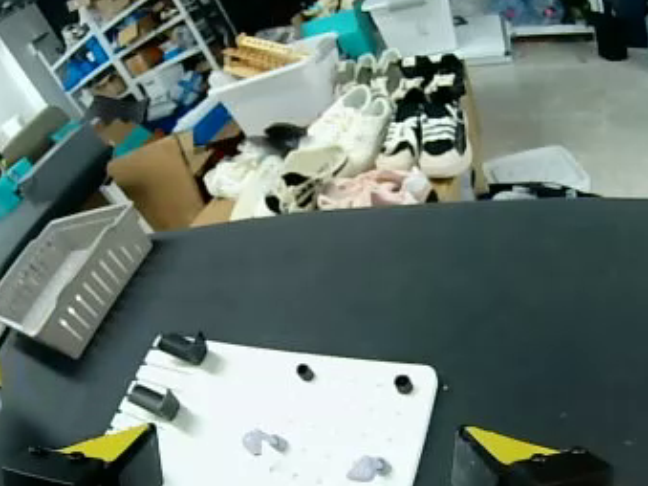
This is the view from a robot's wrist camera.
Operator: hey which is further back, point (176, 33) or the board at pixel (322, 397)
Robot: Point (176, 33) is the farther one.
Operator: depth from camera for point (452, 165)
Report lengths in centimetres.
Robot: Approximately 79.7 centimetres.
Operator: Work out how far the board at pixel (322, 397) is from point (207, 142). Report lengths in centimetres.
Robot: roughly 204.5 centimetres
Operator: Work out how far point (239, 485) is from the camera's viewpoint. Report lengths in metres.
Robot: It's roughly 0.253 metres from the lens.
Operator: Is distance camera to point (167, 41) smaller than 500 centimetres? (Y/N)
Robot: Y.
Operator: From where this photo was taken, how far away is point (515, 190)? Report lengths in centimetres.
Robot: Roughly 118.6 centimetres.
